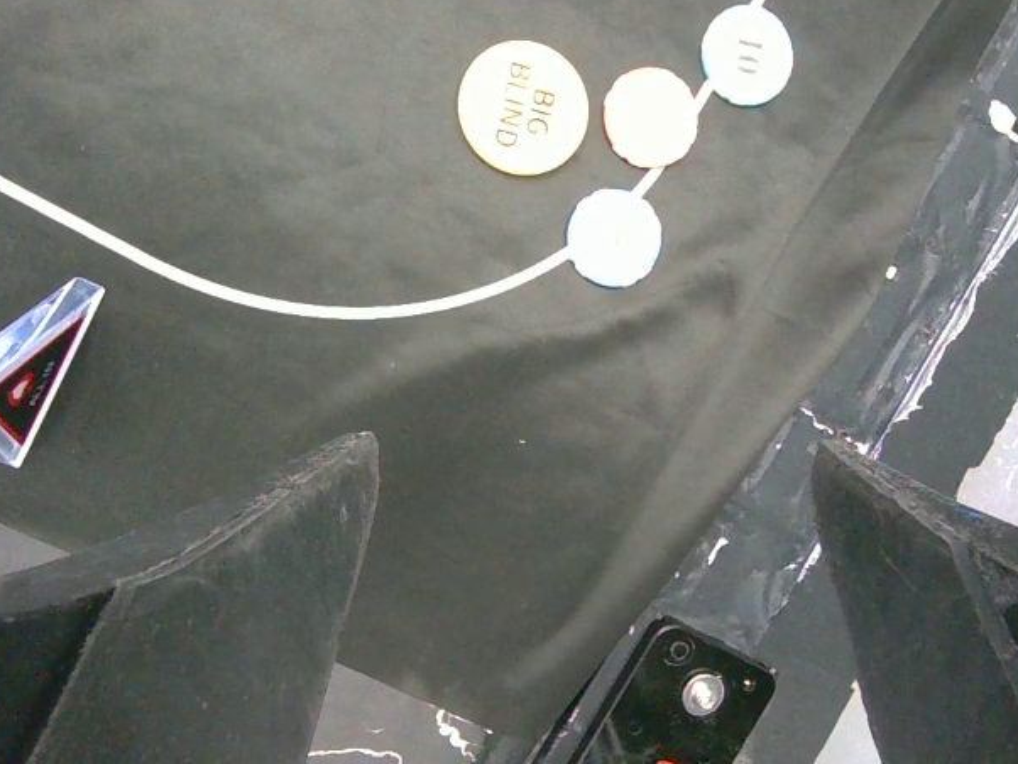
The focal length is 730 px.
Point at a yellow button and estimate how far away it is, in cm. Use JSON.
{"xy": [523, 103], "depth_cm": 28.3}
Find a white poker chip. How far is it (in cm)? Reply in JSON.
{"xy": [612, 230], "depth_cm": 30.0}
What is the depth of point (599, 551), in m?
0.317
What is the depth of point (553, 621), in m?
0.316
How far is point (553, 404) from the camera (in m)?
0.304
